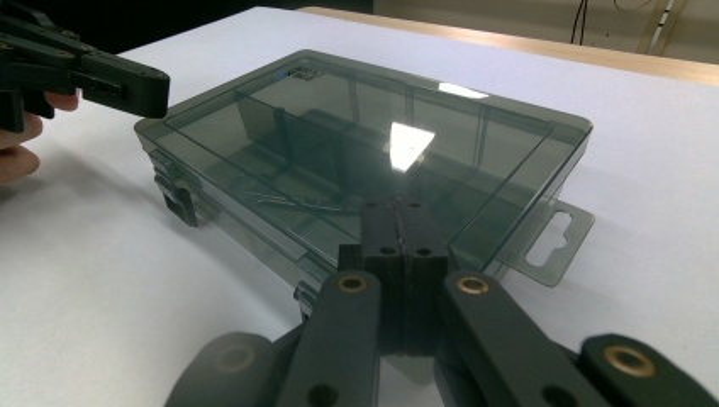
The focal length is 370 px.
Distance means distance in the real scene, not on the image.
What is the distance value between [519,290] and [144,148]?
0.680ft

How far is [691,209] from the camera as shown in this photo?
0.18m

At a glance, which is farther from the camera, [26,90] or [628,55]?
[628,55]

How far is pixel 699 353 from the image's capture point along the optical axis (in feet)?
0.43

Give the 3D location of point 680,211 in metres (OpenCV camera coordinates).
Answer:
(0.161, 0.004, 0.182)

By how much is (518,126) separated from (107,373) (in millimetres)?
214

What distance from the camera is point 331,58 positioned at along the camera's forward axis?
0.26m

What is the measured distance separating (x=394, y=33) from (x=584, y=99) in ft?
0.73

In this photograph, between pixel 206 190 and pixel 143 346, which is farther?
pixel 206 190

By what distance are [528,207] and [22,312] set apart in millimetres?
231

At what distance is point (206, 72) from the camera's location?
38.4 centimetres

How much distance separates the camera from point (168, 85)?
7.73 inches

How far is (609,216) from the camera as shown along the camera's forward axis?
18.4 centimetres

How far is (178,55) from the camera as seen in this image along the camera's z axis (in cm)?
43.6

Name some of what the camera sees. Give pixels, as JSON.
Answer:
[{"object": "box", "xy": [339, 134]}]

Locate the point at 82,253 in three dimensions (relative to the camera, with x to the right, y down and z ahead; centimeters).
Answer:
(-15.0, 2.8, 19.9)

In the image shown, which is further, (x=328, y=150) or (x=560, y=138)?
(x=328, y=150)

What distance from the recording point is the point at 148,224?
21.2cm
